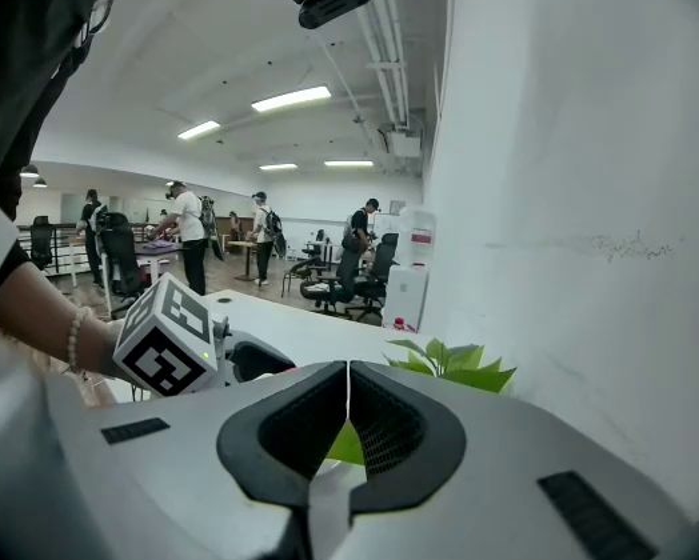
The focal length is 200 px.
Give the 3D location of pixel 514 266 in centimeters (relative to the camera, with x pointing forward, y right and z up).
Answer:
(23.9, 23.6, 1.6)

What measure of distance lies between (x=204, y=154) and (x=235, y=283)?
3.702 meters

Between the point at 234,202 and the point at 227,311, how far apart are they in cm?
510.0

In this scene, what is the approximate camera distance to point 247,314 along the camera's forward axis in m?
0.685

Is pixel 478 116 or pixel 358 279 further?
pixel 358 279

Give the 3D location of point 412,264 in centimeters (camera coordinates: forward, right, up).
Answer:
(150.6, 48.8, 11.4)

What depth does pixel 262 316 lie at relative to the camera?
26.93 inches

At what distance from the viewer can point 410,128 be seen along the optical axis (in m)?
2.646

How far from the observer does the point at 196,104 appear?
2.533m

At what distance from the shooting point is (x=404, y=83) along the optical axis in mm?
1514

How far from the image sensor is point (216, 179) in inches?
168.37

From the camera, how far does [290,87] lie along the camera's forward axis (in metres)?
2.396

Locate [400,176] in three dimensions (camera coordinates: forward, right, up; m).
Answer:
(4.494, 1.267, 2.543)

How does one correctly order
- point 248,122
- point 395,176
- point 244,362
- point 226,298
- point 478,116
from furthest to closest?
point 395,176 → point 248,122 → point 226,298 → point 478,116 → point 244,362

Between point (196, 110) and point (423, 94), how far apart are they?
4367 mm

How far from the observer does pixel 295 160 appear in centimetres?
442.5

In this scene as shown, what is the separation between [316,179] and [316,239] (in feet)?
4.932

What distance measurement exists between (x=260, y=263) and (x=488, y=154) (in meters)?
3.720

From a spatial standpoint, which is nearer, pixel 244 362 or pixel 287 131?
pixel 244 362

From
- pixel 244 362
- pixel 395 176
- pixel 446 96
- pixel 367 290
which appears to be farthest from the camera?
pixel 395 176

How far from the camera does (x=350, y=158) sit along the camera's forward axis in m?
4.299

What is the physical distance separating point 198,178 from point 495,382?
20.159 feet

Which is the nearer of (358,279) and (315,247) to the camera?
(358,279)
